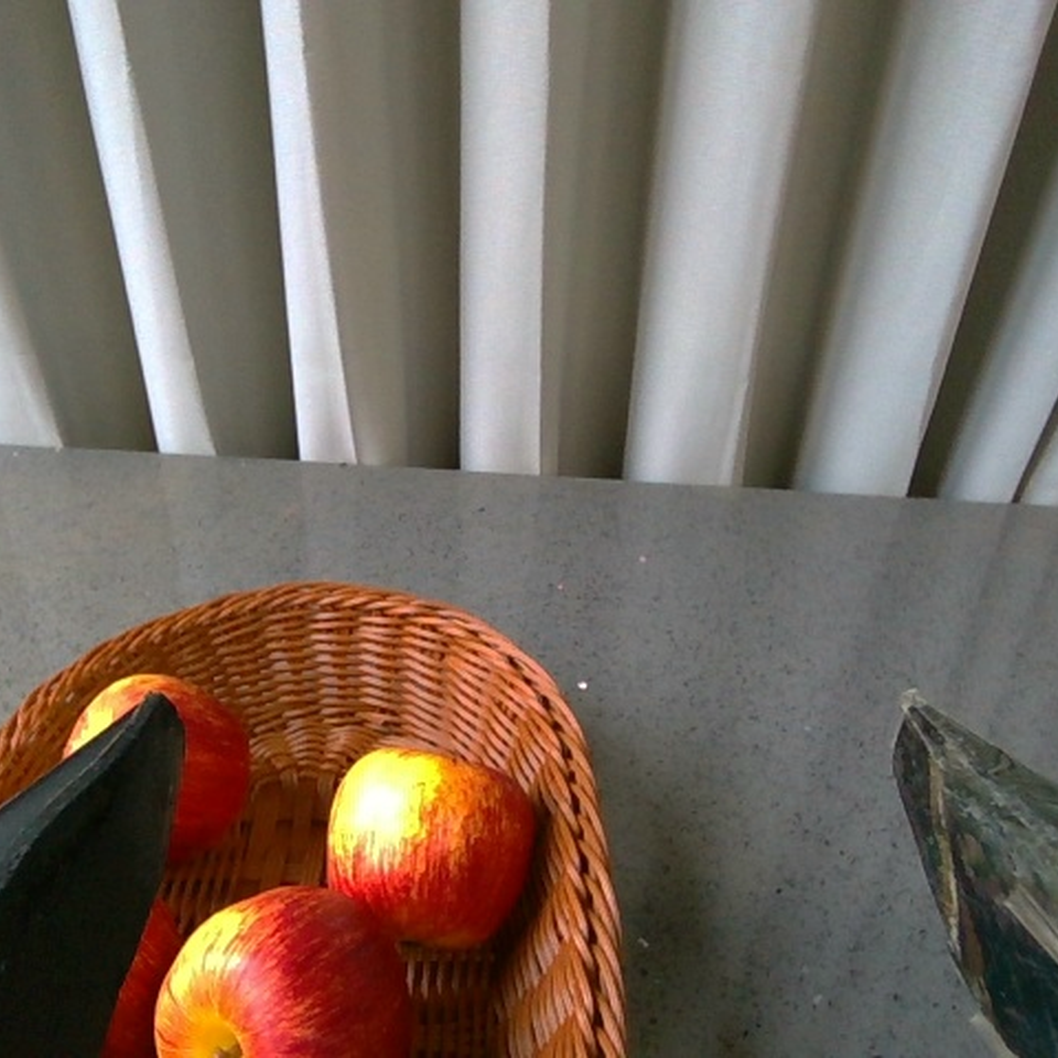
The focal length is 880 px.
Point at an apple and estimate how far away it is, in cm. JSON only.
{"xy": [292, 975], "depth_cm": 23.8}
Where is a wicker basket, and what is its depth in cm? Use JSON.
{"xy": [336, 671], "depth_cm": 43.0}
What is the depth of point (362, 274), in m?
0.613
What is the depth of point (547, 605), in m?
0.542
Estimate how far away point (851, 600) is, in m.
0.547
